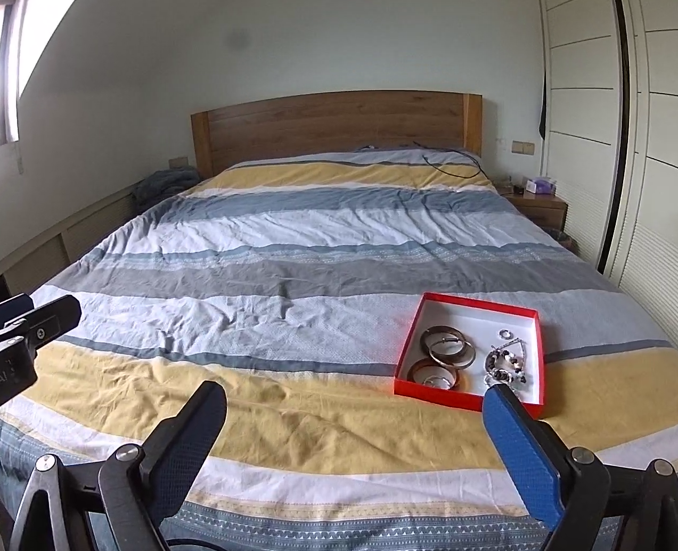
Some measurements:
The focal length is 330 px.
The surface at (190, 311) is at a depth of 62.0cm.
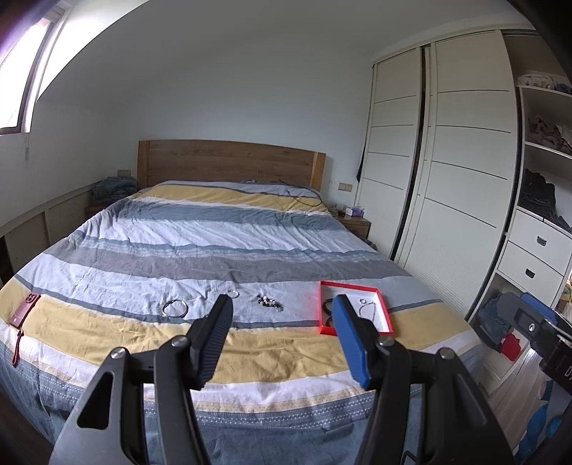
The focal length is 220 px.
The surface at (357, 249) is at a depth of 109.5cm.
